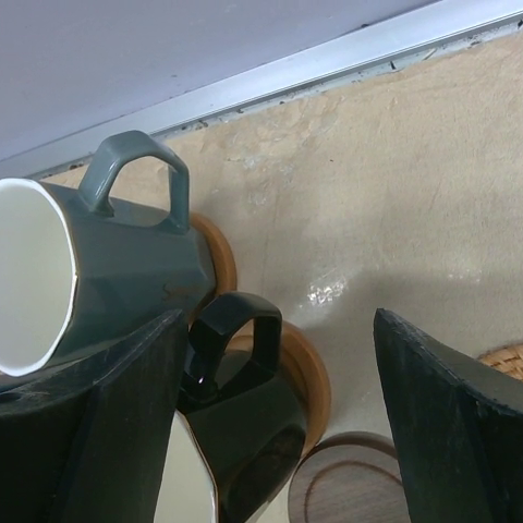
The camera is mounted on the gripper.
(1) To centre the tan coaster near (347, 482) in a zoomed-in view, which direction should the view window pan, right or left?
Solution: right
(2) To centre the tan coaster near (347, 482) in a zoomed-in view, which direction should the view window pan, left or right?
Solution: right
